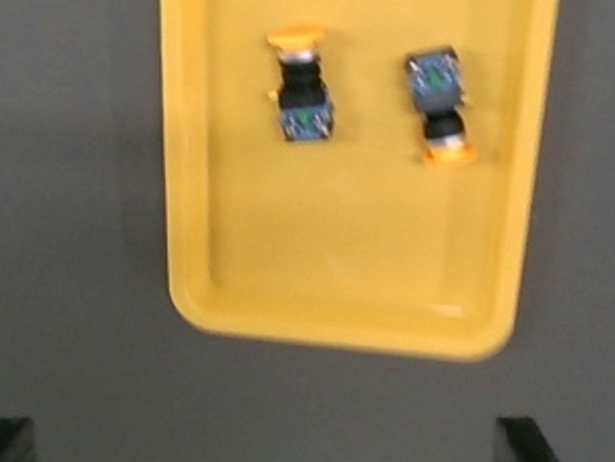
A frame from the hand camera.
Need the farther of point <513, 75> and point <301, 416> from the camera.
Point <301, 416>
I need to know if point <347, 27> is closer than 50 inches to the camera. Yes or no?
Yes
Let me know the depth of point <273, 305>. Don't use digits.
Twenty-five inches
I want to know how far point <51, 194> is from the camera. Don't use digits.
Twenty-five inches
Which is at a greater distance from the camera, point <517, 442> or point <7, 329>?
Point <7, 329>
